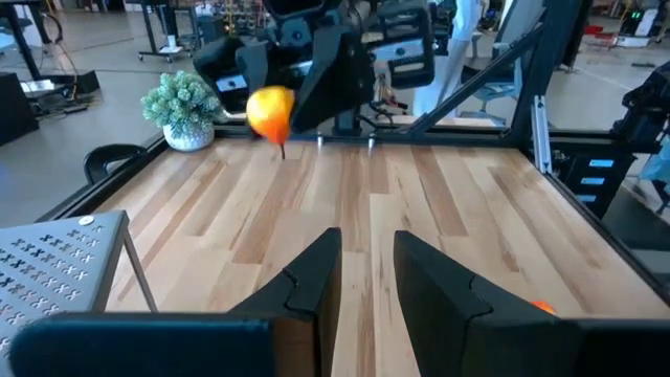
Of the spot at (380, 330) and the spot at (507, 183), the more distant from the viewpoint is the spot at (507, 183).
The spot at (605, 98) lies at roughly 376.7 cm from the camera.
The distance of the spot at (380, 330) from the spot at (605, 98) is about 469.6 cm.
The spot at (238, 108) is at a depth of 30.4 cm.
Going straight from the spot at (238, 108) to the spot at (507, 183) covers 47.8 cm.
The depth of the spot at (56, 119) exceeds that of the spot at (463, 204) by 282.7 cm.
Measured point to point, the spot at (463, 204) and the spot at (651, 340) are 51.8 cm apart.
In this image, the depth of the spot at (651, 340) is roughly 3.5 cm.
